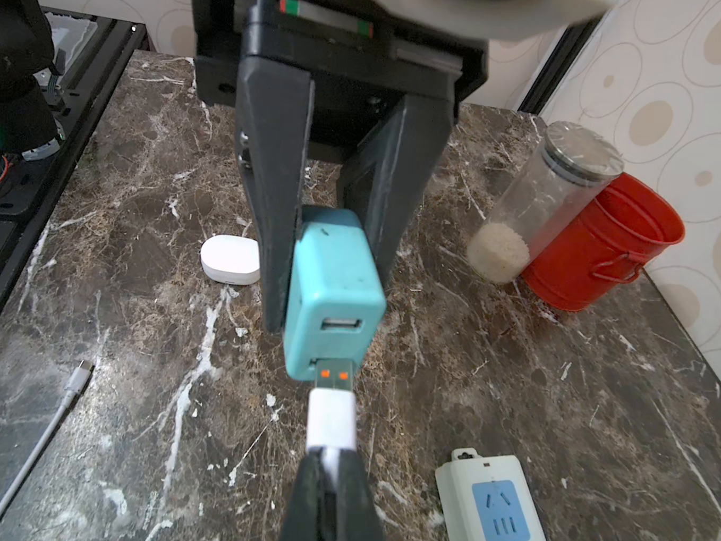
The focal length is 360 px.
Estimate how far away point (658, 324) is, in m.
0.423
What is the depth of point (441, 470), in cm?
27.2
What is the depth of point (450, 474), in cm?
25.9
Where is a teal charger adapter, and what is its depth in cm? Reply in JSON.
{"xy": [336, 292], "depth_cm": 10.0}
